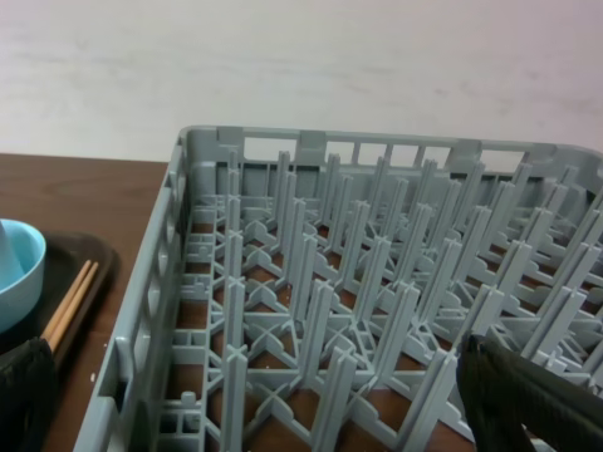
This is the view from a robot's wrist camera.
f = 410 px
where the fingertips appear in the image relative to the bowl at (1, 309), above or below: below
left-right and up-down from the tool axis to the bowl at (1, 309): left 174 millimeters, down 102 millimeters
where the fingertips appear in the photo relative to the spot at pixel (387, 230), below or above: below
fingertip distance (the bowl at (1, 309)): 258 millimeters
